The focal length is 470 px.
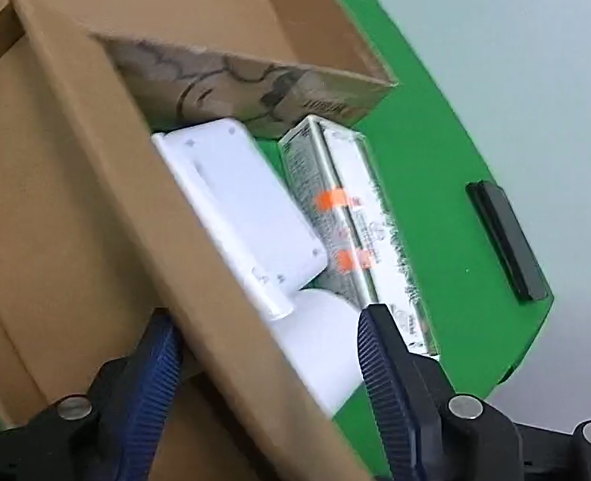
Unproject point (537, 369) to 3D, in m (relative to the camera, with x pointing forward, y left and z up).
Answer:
(0.744, -0.434, -0.239)

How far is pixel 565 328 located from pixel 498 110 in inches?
15.66

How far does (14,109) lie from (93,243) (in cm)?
6.3

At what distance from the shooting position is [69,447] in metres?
0.072

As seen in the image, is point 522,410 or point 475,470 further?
point 522,410

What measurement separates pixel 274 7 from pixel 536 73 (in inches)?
19.48

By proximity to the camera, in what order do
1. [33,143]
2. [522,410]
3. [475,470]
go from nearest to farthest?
[475,470] < [33,143] < [522,410]

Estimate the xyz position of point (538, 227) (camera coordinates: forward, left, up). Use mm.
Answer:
(724, -413, 13)

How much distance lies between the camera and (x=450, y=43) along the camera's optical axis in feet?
2.582

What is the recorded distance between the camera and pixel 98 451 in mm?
76

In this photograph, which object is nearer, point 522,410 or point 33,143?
point 33,143

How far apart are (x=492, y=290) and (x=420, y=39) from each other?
53.0cm

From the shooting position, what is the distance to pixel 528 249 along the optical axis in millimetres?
643

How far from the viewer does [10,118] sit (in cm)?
14.9

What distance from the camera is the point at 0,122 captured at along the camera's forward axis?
0.150 metres

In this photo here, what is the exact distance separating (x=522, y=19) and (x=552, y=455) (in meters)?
0.819

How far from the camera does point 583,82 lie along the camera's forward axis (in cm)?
63.4

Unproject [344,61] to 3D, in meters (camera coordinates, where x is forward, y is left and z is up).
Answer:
(0.399, -0.045, 0.160)

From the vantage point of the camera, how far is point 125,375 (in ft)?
0.310

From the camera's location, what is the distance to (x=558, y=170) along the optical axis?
68.7 cm

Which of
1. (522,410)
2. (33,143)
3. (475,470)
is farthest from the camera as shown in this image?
(522,410)
